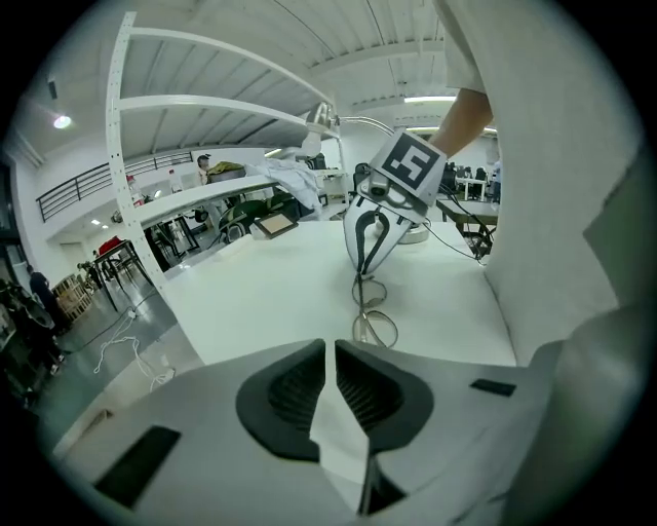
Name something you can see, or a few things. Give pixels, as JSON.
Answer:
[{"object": "railed mezzanine", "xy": [77, 196]}]

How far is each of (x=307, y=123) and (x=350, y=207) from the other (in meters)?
0.254

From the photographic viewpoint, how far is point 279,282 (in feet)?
0.985

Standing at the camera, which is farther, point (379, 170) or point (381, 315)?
point (381, 315)

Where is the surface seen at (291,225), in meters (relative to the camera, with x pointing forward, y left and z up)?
(0.625, 0.152, 0.149)

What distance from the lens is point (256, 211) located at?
970 millimetres

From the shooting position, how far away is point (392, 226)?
0.666ft

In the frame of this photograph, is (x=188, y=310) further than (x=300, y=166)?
No

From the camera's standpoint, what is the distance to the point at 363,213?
21.1 cm

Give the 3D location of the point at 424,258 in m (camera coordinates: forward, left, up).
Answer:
(0.293, -0.203, 0.006)

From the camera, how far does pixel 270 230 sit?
0.566 m

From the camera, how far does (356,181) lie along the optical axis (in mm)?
2720

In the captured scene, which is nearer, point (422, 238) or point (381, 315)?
point (381, 315)

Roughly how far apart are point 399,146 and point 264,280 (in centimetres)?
32.4

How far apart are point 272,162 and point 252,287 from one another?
1027 millimetres

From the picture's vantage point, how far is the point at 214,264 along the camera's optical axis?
1.421 feet

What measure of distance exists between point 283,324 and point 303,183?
101.7cm

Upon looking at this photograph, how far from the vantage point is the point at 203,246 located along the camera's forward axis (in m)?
2.662
